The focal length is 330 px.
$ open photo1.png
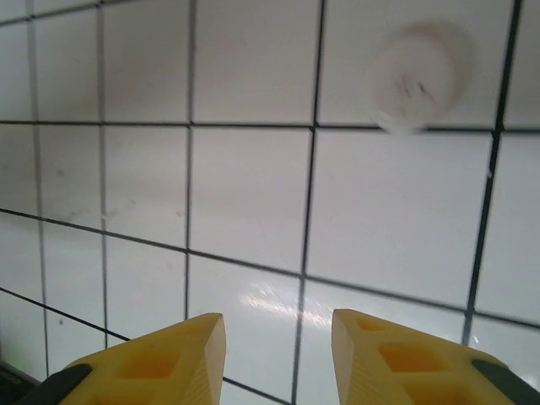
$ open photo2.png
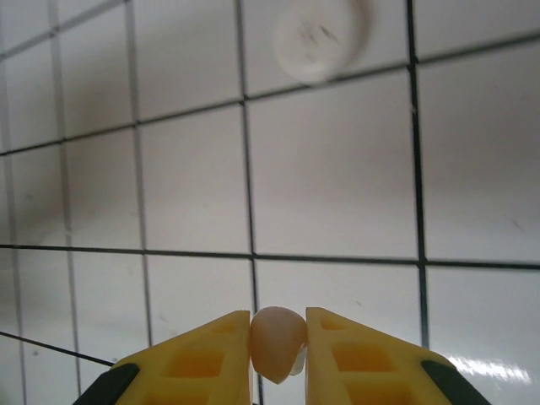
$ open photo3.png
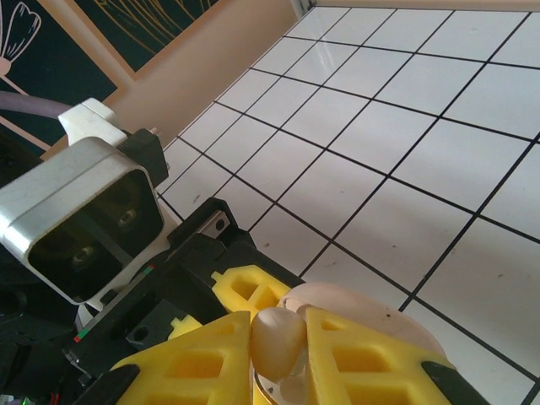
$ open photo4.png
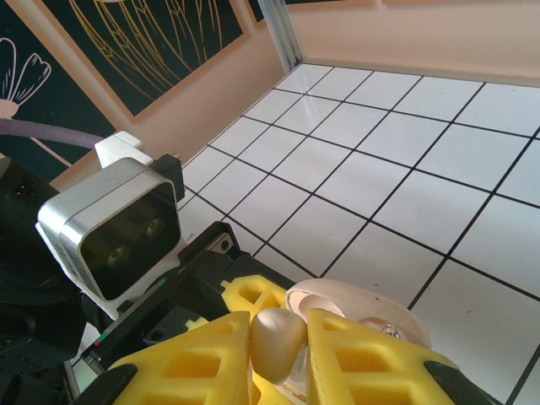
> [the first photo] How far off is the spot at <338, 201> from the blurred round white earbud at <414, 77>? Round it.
A straight line from the blurred round white earbud at <414, 77> to the spot at <338, 201> would be 8 cm long.
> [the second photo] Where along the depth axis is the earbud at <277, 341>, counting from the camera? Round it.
Along the camera's viewing axis, the earbud at <277, 341> is 8 cm out.
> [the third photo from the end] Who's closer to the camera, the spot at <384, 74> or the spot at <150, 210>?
Of the spot at <384, 74> and the spot at <150, 210>, the shallower in depth is the spot at <384, 74>.
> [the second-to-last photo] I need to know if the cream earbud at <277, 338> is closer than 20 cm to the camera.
yes
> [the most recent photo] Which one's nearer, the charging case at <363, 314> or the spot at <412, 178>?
Between the charging case at <363, 314> and the spot at <412, 178>, the one that comes first in depth is the charging case at <363, 314>.
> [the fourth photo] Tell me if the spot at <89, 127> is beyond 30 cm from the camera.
yes
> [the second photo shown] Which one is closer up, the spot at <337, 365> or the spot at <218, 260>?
When the spot at <337, 365> and the spot at <218, 260> are compared by distance to the camera, the closer is the spot at <337, 365>.
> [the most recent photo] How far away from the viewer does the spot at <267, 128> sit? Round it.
Along the camera's viewing axis, the spot at <267, 128> is 65 cm out.
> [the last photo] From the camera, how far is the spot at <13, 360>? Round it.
Along the camera's viewing axis, the spot at <13, 360> is 22 cm out.
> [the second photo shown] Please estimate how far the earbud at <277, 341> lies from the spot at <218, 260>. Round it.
The distance from the earbud at <277, 341> to the spot at <218, 260> is 15 cm.
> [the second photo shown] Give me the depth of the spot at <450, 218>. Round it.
The spot at <450, 218> has a depth from the camera of 16 cm.
